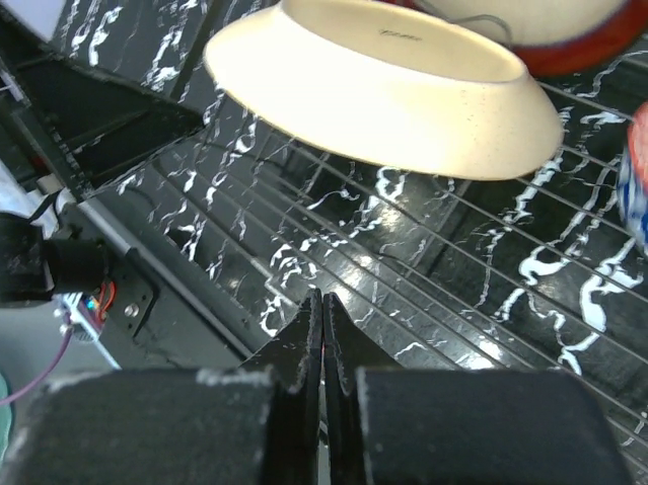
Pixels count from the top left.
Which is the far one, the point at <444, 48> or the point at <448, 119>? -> point at <444, 48>
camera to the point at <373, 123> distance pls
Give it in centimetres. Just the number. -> 15.3
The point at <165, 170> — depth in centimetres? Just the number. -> 44.1
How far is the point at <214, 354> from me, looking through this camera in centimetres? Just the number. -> 39.6
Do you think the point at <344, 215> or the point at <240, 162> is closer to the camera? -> point at <344, 215>
